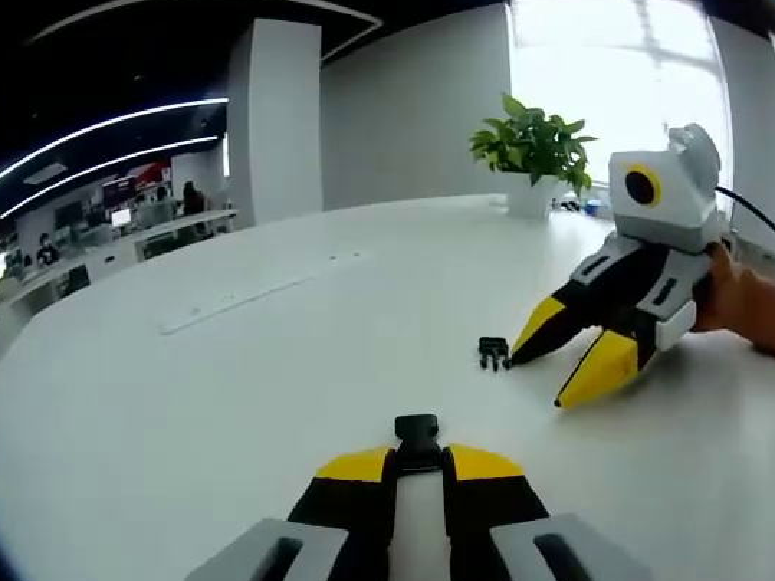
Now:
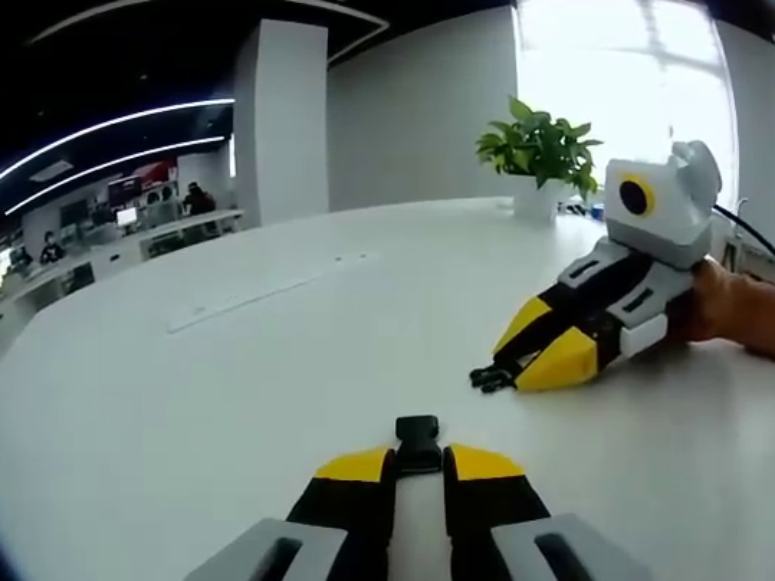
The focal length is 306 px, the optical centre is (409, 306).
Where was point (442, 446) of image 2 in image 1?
[441, 445]
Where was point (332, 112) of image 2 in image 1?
[326, 111]
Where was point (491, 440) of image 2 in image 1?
[490, 438]
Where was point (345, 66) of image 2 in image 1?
[339, 65]
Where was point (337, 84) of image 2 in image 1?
[330, 82]
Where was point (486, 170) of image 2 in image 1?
[480, 167]
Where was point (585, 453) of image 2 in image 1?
[584, 450]
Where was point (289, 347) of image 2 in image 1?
[286, 347]
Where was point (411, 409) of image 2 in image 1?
[411, 408]
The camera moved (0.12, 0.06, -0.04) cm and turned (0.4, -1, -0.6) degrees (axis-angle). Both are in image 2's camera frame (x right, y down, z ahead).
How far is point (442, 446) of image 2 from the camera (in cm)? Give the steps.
Same point in image 1: (441, 445)
Lens distortion: too large to triangulate
Depth by eye ≈ 13.2 cm
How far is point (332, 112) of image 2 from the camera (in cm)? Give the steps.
Same point in image 1: (326, 111)
Lens distortion: too large to triangulate
Depth by eye ≈ 316.6 cm
